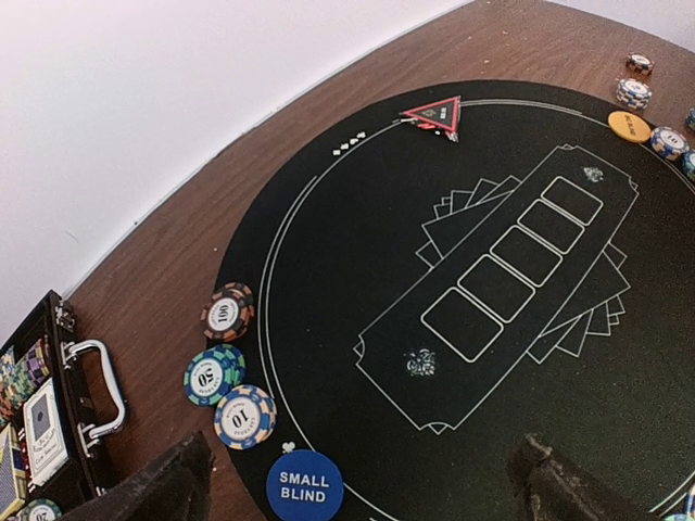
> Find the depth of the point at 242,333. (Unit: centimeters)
approximately 25.6 cm
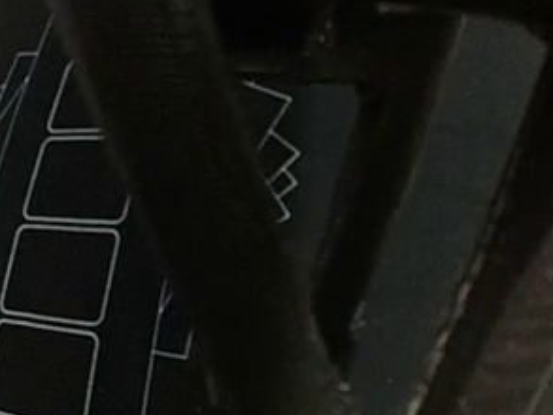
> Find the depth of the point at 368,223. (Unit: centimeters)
approximately 11.3 cm
